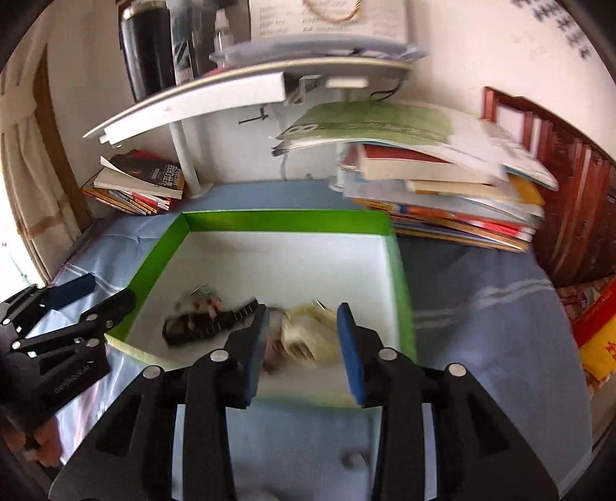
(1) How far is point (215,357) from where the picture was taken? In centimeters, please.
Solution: Looks like 7.1 centimeters.
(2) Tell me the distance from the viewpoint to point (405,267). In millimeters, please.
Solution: It's roughly 274 millimeters from the lens.
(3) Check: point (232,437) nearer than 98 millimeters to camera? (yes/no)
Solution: No
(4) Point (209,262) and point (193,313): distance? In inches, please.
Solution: About 3.6 inches.
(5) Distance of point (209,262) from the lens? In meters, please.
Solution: Roughly 0.310 meters.
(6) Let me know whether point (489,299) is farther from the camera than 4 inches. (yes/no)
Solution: Yes
